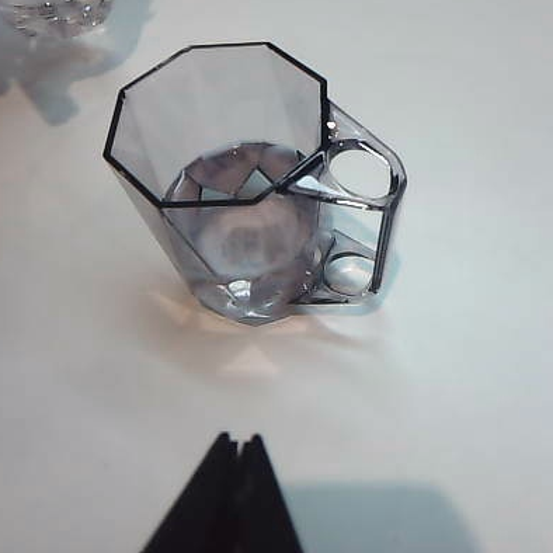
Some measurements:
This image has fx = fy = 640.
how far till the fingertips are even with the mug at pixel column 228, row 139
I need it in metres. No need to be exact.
About 0.19 metres.
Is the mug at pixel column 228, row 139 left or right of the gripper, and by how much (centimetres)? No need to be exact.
3 centimetres to the left.
